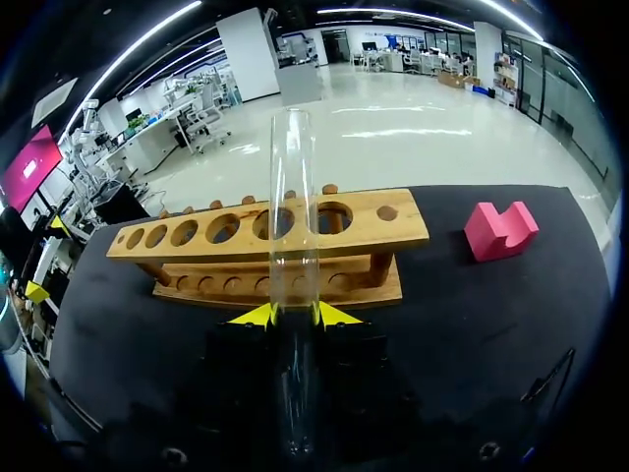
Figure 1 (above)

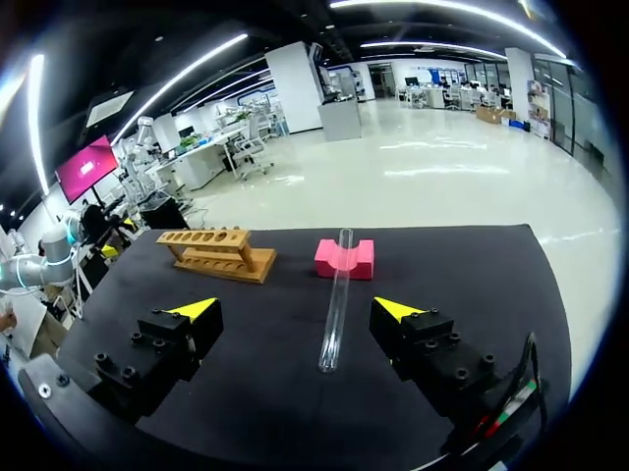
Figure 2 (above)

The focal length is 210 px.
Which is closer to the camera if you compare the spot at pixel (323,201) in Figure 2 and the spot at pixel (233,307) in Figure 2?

The spot at pixel (233,307) in Figure 2.

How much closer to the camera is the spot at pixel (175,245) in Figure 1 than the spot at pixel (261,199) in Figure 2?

2.38 m.

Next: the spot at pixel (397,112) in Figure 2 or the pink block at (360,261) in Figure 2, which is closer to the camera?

The pink block at (360,261) in Figure 2.

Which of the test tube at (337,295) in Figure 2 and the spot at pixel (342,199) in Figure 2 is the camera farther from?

The spot at pixel (342,199) in Figure 2.

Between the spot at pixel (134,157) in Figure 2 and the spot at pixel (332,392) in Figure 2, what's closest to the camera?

The spot at pixel (332,392) in Figure 2.

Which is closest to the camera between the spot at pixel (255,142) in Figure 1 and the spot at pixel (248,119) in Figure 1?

The spot at pixel (255,142) in Figure 1.

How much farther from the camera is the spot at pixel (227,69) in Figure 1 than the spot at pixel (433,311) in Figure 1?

Around 3.71 m.

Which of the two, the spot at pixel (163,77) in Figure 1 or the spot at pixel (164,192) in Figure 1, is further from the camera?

The spot at pixel (163,77) in Figure 1.

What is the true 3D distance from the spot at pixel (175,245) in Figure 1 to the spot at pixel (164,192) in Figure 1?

Around 2.61 m.

